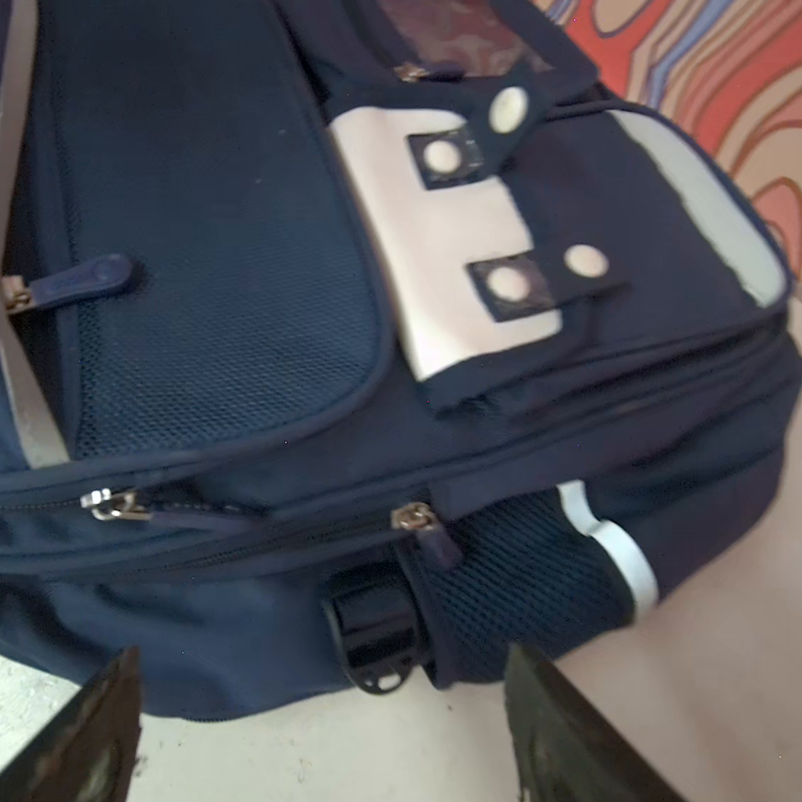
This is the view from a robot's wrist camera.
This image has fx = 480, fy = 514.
How far must the end effector move forward until its tips are level with the backpack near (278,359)?
=> 7.7cm
how far left or right do the fingers have to go to be in line with the backpack
=> left by 2.0cm
Give the up/down error between the gripper's forward axis and the backpack, measured in the wrist camera view.
=> up by 3.1cm
